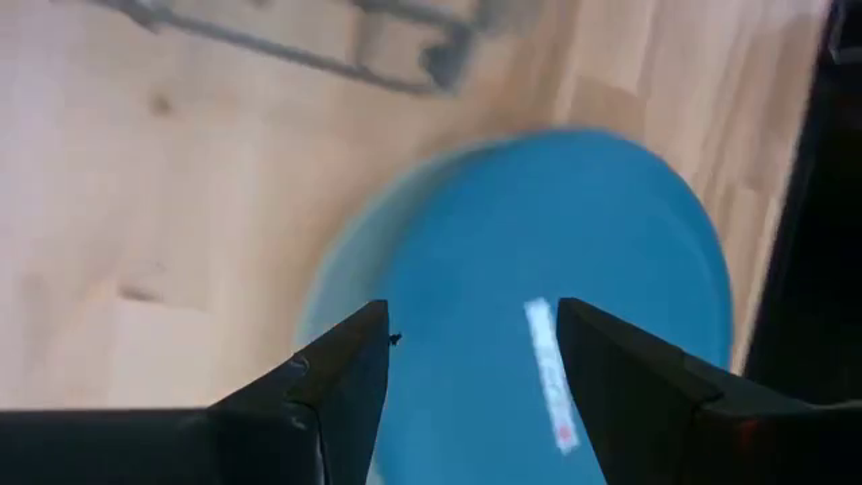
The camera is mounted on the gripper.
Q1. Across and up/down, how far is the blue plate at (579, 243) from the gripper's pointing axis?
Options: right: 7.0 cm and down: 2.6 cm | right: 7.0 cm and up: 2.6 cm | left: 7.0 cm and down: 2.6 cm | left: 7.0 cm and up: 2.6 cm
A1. right: 7.0 cm and down: 2.6 cm

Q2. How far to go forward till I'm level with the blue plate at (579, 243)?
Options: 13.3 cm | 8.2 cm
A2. 13.3 cm

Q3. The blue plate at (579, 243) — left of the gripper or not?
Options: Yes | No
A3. No

